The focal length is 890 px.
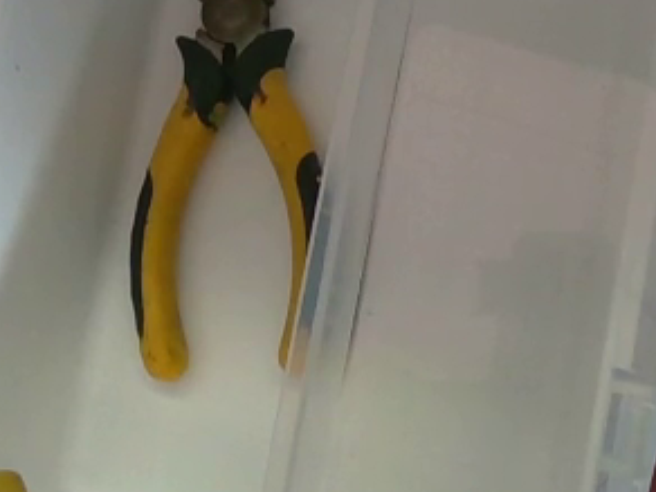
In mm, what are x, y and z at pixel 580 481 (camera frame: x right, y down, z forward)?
(69, 64, 236)

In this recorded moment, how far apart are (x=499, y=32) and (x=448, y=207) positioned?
0.052m

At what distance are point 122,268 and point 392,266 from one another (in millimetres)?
79

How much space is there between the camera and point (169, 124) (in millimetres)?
258

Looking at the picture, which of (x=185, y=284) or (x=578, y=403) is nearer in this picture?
(x=578, y=403)

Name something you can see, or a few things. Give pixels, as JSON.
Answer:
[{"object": "clear plastic case", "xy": [495, 225]}]

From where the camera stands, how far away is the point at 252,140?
0.853 ft

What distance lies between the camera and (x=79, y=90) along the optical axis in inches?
9.52

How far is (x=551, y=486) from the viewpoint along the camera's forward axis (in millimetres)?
238

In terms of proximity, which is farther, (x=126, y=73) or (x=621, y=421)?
(x=126, y=73)

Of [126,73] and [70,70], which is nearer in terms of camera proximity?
[70,70]

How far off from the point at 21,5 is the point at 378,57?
0.311 ft

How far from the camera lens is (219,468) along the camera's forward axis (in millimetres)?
259

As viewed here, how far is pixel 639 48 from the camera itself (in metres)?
0.236

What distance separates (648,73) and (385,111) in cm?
7.5

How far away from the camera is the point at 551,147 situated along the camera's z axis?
24.1cm

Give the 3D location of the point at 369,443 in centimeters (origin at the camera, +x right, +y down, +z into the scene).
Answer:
(1.2, 5.5, 25.0)

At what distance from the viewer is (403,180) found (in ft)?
0.821
